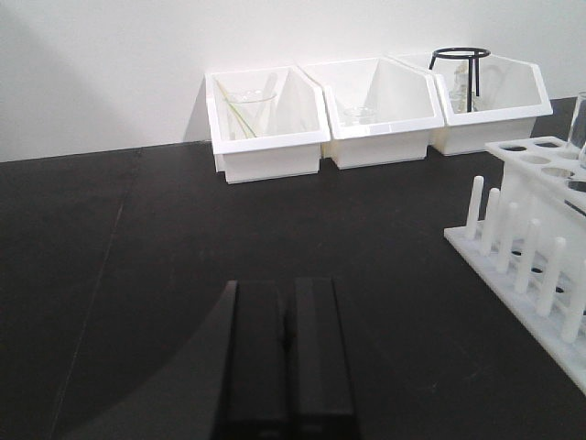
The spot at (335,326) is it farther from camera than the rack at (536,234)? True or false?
False.
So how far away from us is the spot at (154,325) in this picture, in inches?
Approximately 15 in.
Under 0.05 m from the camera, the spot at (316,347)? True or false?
False.
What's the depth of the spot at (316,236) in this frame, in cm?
It's about 50 cm away.
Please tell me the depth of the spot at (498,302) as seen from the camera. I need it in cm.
Somewhere near 38 cm.
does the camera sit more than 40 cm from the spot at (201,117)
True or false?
True.
